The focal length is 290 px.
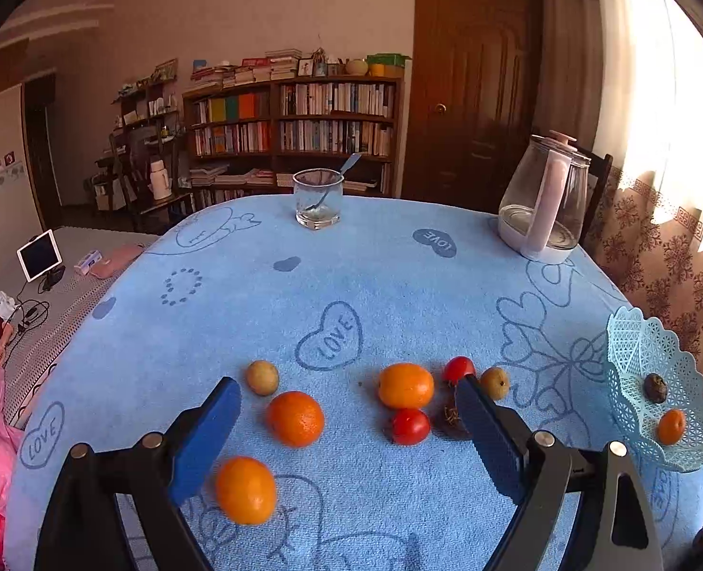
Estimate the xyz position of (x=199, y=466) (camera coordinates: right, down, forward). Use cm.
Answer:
(-4.7, 5.5, 6.8)

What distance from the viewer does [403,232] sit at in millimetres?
433

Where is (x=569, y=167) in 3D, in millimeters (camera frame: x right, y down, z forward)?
(313, -174, 312)

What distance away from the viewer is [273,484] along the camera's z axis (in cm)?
14.0

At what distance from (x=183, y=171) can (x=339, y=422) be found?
2548 millimetres

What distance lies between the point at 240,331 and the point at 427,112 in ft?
6.289

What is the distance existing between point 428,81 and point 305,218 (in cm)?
172.4

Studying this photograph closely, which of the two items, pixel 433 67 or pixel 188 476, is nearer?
pixel 188 476

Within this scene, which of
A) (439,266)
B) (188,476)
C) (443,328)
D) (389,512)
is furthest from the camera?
(439,266)

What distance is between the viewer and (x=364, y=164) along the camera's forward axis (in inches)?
72.41

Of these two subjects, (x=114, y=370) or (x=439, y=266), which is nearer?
(x=114, y=370)

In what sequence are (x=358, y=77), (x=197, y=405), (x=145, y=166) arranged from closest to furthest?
(x=197, y=405) < (x=358, y=77) < (x=145, y=166)

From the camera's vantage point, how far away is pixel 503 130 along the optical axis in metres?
1.569

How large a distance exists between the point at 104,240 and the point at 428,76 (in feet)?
7.069

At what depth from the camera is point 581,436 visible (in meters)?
0.172

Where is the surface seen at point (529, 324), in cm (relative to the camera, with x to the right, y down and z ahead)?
(20.0, 4.1, 28.4)

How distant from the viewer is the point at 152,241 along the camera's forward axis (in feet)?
3.717

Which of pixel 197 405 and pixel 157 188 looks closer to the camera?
pixel 197 405

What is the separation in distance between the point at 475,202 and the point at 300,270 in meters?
1.899

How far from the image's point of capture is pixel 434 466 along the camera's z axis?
170 millimetres

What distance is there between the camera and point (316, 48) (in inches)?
56.61

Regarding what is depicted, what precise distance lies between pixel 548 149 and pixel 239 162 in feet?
7.308

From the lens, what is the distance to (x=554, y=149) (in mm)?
318
